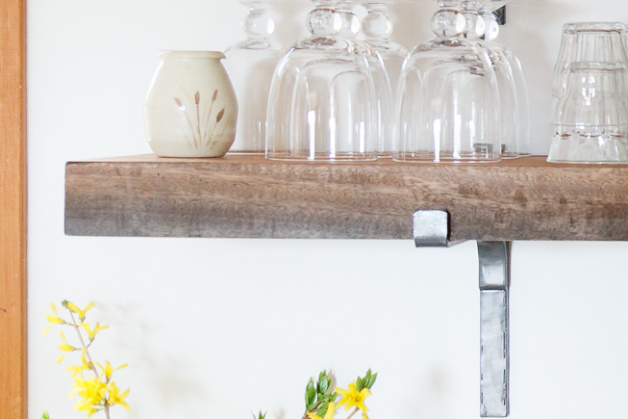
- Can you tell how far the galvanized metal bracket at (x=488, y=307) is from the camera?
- 1.413 m
